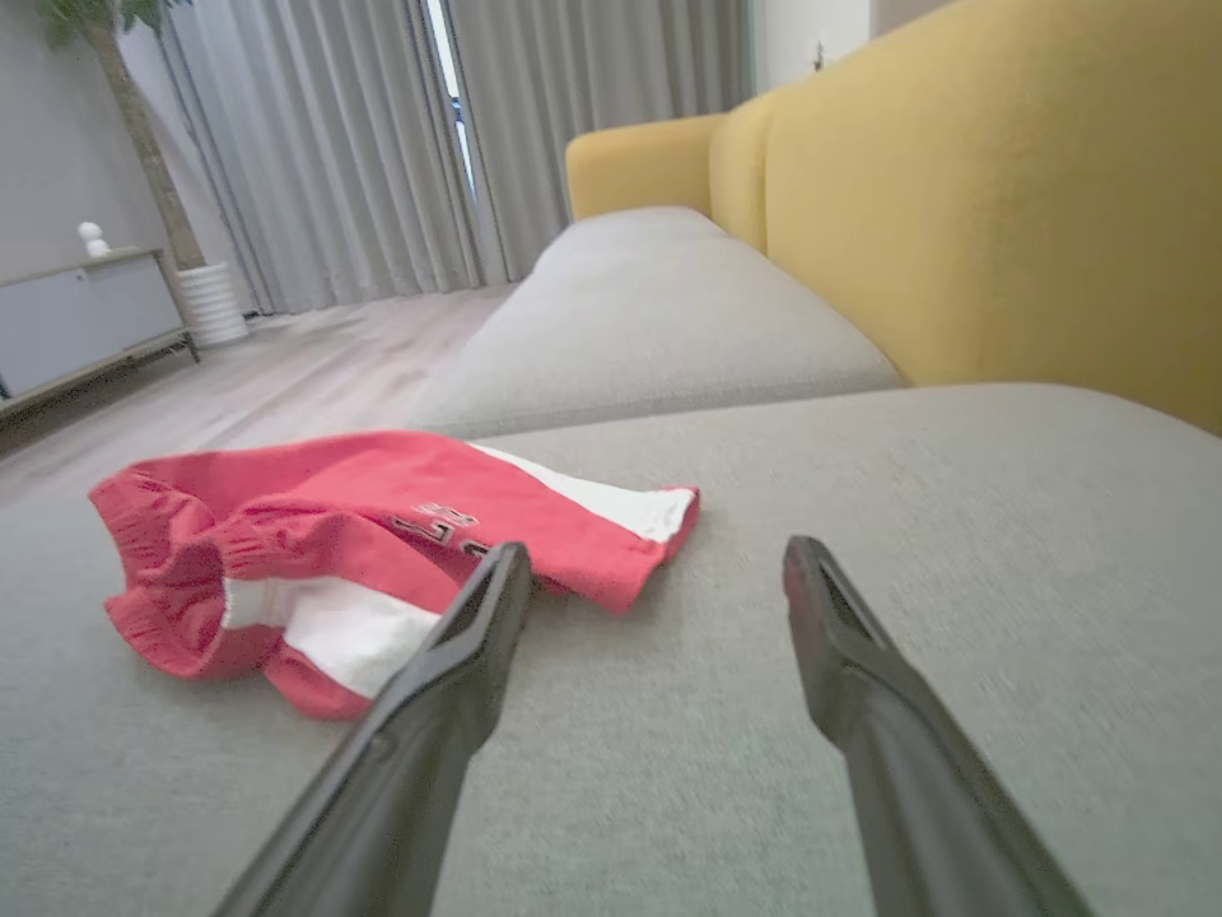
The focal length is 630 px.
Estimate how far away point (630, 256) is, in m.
1.240
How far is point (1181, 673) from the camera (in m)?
0.212
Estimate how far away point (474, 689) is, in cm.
8.0
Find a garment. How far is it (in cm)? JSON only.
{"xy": [340, 536], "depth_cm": 24.2}
